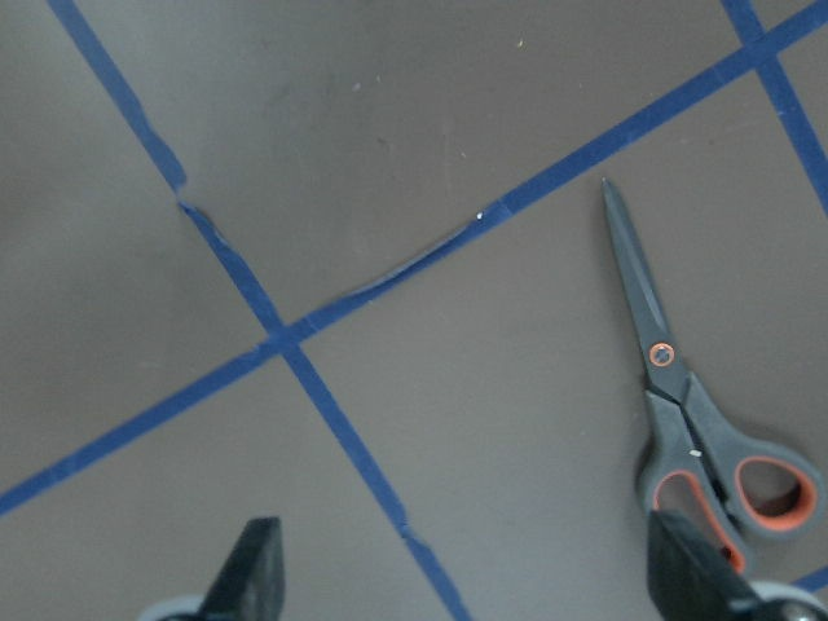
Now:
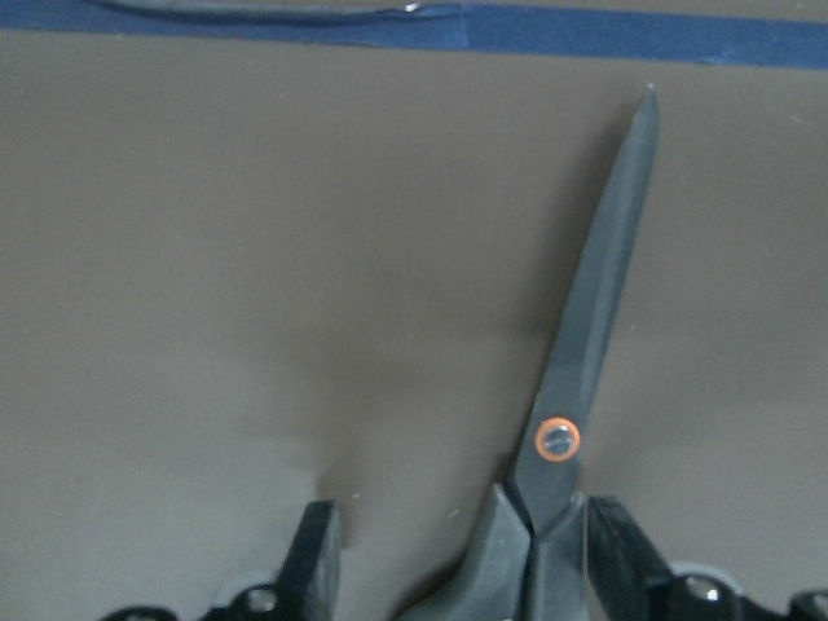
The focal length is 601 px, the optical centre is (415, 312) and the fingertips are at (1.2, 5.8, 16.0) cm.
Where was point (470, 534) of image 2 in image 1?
[648, 421]
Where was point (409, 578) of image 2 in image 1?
[632, 459]
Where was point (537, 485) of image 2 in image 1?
[666, 380]
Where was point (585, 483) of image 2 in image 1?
[691, 364]
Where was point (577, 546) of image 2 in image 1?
[703, 397]
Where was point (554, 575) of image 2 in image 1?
[701, 416]
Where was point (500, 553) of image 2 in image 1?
[667, 421]
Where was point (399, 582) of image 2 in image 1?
[629, 464]
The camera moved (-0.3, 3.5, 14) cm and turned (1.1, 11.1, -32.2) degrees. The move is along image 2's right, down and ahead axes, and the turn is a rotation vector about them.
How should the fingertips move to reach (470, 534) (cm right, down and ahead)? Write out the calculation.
Match in image 1: (648, 421)
Lens distortion: small
Corrected for the turn = (648, 421) rotated by (-1.1, -11.1, 32.2) degrees = (437, 500)
Disparity in y = 500 - 534 = -34 px
Pixels from centre = 500 - 312 = 188 px
Depth = (focal length * move down - pixels from centre * move ahead) / disparity = (601 * 3.5 - 188 * 14) / (-34) = (2103.5 - 2632) / (-34) = -528.5 / (-34) = 15.5 cm
Right of the camera = (x - centre x) * depth / focal length = (470 - 415) * 15.5 / 601 = 1.4 cm
Down from the camera = (y - centre y) * depth / focal length = (534 - 312) * 15.5 / 601 = 5.7 cm
From the fingertips = (right, down, depth) - fingertips = (1.4, 5.7, 15.5) - (1.2, 5.8, 16.0) = (0.2, -0.1, -0.5) cm
Would closing now pinch that exact spot? yes
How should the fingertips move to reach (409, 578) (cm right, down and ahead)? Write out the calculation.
Match in image 1: (632, 459)
Lens distortion: small
Corrected for the turn = (632, 459) rotated by (-1.1, -11.1, 32.2) degrees = (405, 525)
Disparity in y = 525 - 578 = -53 px
Pixels from centre = 525 - 312 = 213 px
Depth = (focal length * move down - pixels from centre * move ahead) / disparity = (601 * 3.5 - 213 * 14) / (-53) = (2103.5 - 2982) / (-53) = -878.5 / (-53) = 16.6 cm
Right of the camera = (x - centre x) * depth / focal length = (409 - 415) * 16.6 / 601 = -0.2 cm
Down from the camera = (y - centre y) * depth / focal length = (578 - 312) * 16.6 / 601 = 7.3 cm
From the fingertips = (right, down, depth) - fingertips = (-0.2, 7.3, 16.6) - (1.2, 5.8, 16.0) = (-1.4, 1.5, 0.6) cm
Would closing now pinch that exact spot? maybe
